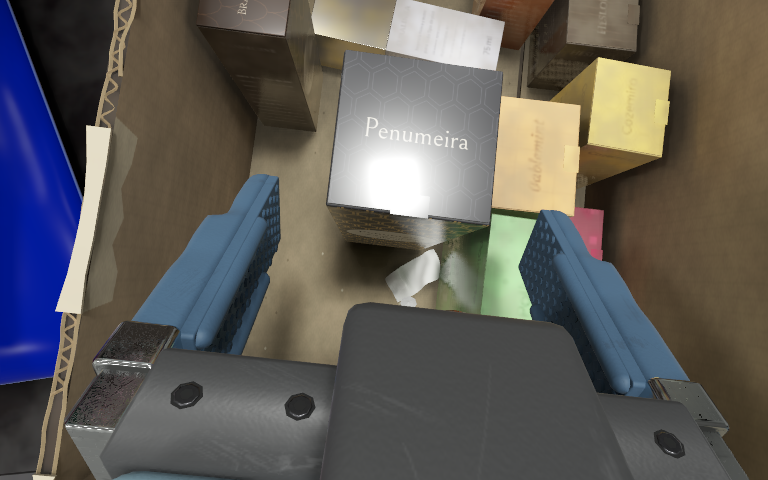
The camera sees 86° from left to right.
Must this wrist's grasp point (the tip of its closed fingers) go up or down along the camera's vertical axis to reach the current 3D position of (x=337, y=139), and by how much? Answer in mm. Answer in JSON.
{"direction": "up", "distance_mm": 31}

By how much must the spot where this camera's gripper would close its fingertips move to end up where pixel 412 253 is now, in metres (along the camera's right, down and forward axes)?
(0.015, 0.017, 0.180)

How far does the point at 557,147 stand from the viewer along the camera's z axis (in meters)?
0.22

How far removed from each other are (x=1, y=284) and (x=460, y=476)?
361mm

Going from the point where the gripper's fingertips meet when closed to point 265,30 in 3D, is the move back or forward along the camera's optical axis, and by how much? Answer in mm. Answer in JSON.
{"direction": "forward", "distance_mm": 43}

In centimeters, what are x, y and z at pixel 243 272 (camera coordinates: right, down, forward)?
(-3.6, 0.8, 10.8)

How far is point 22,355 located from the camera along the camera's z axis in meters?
0.28

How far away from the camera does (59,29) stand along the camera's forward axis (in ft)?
1.12

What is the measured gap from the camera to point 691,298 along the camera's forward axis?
0.738 feet

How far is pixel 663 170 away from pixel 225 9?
0.873ft

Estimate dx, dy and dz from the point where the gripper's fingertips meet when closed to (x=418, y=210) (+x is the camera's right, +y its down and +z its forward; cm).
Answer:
(0.4, -0.5, -0.5)

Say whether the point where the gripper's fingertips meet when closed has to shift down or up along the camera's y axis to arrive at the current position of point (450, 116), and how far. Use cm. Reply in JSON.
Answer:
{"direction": "up", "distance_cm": 4.0}

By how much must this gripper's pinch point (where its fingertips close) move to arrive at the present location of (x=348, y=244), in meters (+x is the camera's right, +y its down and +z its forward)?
(-0.037, 0.010, 0.178)

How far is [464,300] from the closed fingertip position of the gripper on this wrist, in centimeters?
10.6

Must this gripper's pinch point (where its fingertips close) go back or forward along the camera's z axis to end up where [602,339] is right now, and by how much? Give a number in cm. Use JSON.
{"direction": "back", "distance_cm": 5.6}

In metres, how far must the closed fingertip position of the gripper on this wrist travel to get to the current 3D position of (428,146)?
0.03

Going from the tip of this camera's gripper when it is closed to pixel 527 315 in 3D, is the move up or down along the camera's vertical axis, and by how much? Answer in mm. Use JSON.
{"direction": "down", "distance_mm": 45}

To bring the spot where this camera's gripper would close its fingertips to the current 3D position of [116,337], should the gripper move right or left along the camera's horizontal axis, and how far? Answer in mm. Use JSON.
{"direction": "left", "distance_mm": 61}

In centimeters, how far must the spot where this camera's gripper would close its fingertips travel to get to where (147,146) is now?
11.9

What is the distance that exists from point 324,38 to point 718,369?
31.2 cm
